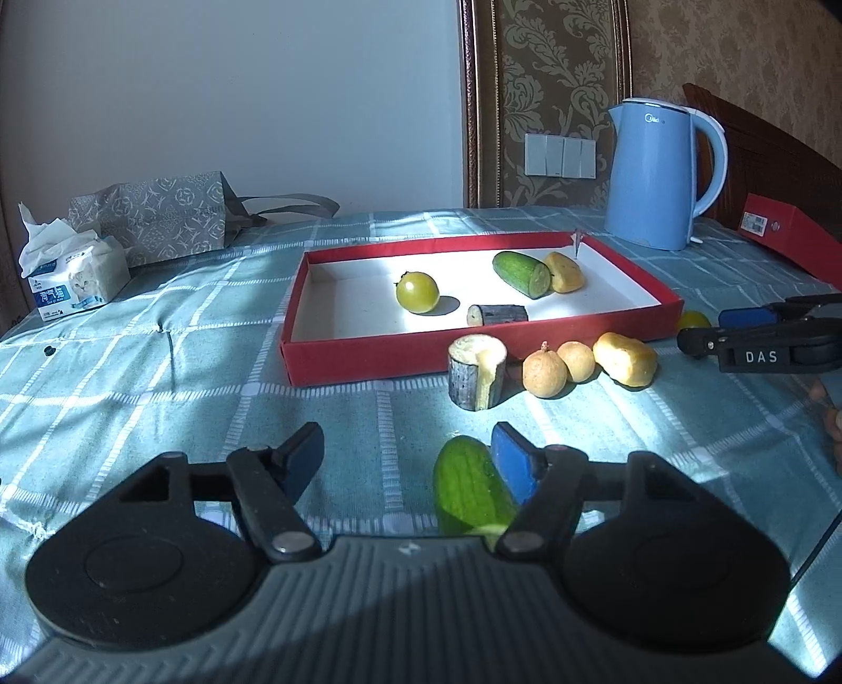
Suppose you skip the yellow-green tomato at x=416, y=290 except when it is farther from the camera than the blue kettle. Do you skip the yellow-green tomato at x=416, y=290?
yes
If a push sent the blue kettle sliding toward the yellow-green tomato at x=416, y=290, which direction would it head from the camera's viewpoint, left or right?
left
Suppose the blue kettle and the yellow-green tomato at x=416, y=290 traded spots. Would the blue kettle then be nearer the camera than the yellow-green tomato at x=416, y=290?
yes
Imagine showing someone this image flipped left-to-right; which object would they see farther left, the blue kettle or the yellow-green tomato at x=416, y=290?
the blue kettle
